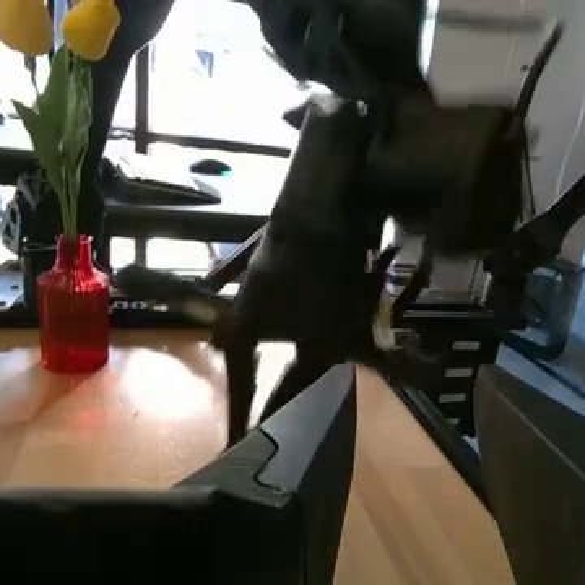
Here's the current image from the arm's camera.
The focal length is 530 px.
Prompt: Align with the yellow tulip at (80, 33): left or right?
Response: left

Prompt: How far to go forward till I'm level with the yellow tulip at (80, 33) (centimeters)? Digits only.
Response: 29.2

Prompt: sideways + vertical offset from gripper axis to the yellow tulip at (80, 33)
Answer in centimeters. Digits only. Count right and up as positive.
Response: [-20.5, 10.3]

